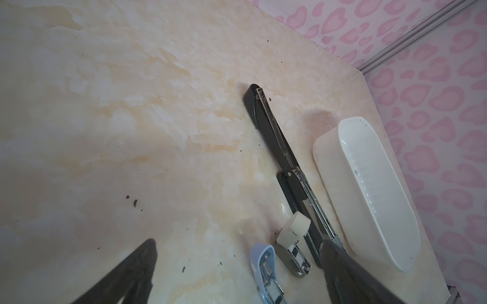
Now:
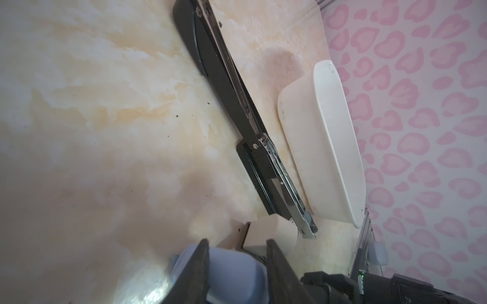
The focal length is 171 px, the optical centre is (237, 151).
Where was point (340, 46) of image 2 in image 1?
[389, 101]
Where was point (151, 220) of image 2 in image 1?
[223, 204]
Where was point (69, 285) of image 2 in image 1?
[188, 220]
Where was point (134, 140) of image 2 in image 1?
[219, 160]
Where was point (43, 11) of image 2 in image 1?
[194, 105]
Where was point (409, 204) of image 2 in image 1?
out of view
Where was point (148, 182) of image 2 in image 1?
[223, 183]
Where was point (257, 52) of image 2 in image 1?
[296, 113]
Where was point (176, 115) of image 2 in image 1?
[240, 150]
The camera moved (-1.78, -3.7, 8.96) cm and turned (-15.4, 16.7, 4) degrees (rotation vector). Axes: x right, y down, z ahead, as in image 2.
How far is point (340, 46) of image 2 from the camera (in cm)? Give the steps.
Match in image 1: (389, 101)
Lens distortion: small, but non-square pixels can throw off triangulation
Estimated depth ~ 61.6 cm
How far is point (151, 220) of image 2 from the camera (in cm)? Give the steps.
Match in image 1: (223, 204)
Lens distortion: small, but non-square pixels can throw off triangulation
Estimated depth ~ 11.9 cm
